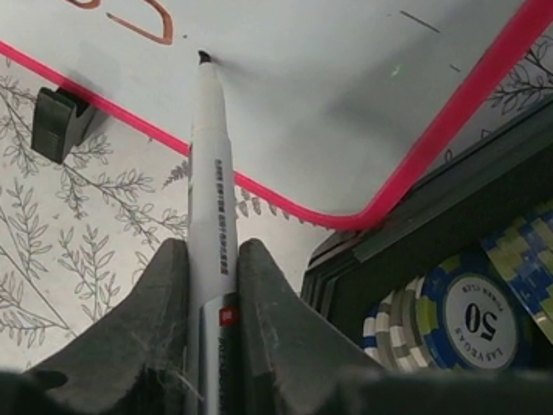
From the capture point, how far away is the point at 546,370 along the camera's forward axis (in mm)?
198

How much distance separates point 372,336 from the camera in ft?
0.646

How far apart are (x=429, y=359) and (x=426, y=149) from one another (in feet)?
0.198

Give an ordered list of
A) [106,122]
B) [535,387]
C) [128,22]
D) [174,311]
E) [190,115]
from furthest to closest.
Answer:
[106,122] > [190,115] > [128,22] > [174,311] > [535,387]

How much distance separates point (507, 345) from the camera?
7.81 inches

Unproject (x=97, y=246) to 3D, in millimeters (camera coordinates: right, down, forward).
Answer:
(-72, 15, 263)

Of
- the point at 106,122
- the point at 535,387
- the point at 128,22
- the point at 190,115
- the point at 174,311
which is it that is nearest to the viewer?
the point at 535,387

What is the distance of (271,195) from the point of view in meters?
0.224

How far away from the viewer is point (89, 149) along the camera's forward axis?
256 mm

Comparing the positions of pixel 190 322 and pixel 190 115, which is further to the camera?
pixel 190 115

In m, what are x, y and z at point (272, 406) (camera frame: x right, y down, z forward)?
(-0.001, 0.018, 0.064)

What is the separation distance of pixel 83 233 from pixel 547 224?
16.8 centimetres

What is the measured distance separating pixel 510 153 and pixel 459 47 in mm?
59

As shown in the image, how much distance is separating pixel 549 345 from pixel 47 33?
17.7cm

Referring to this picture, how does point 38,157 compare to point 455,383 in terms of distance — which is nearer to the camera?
point 455,383

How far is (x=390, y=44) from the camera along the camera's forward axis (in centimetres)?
14.6

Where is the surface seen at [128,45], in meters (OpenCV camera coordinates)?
(-0.044, -0.047, 0.191)

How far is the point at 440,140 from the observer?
0.163 meters

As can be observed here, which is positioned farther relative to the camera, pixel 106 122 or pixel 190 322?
pixel 106 122

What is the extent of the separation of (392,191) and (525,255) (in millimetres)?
38

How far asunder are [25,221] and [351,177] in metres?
0.142

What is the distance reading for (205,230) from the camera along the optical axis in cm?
13.2

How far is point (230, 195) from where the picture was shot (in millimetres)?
142
